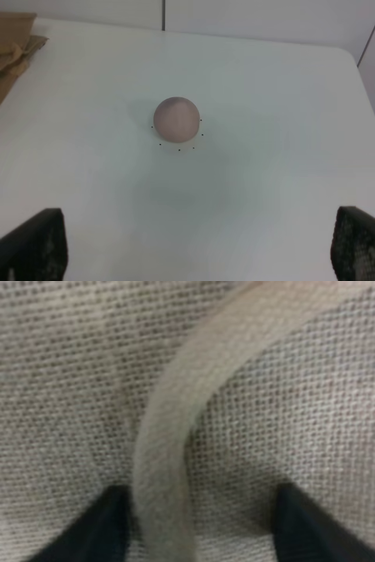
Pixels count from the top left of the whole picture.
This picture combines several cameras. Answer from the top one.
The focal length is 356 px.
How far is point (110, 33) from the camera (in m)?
0.694
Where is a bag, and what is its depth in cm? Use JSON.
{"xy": [15, 41], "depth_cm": 61.6}
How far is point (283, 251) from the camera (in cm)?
41.3
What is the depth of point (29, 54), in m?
0.611
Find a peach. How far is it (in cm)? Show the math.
Pixel: (177, 120)
Edges: (153, 119), (199, 119)
Size in pixels = 199 − 153 = 46 px
Real size ≈ 6.5 cm
Distance from the camera = focal length × real size / size in pixels = 356 × 6.5 / 46 = 50.3 cm
